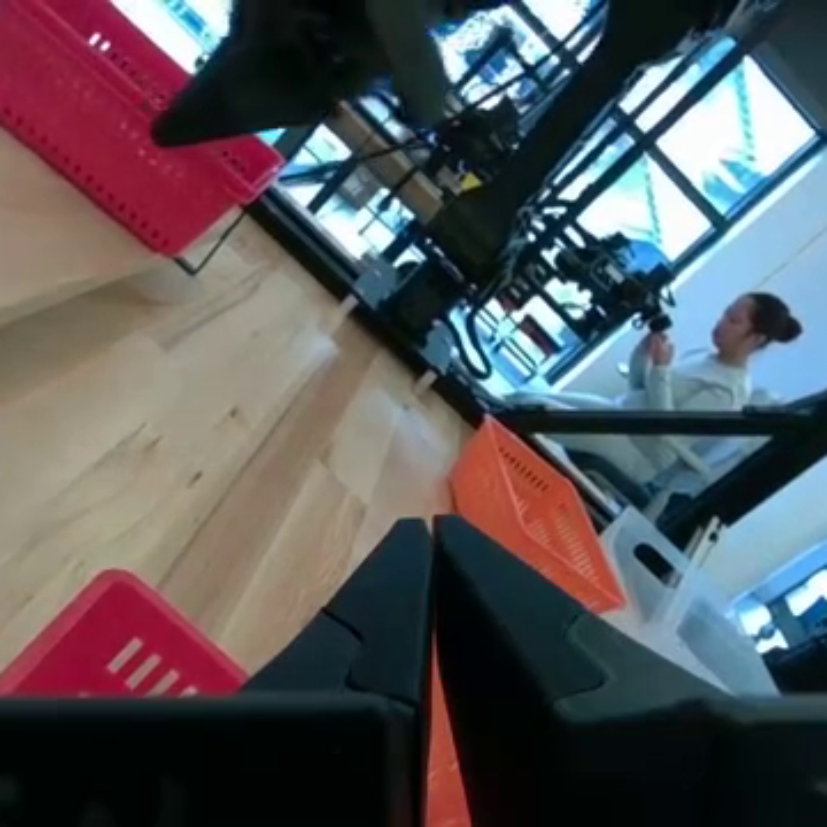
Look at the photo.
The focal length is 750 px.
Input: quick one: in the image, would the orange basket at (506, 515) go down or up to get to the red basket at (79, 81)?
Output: up
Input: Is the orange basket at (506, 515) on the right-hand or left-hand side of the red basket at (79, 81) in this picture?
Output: right
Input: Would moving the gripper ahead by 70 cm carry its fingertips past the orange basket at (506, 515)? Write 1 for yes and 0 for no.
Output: 1
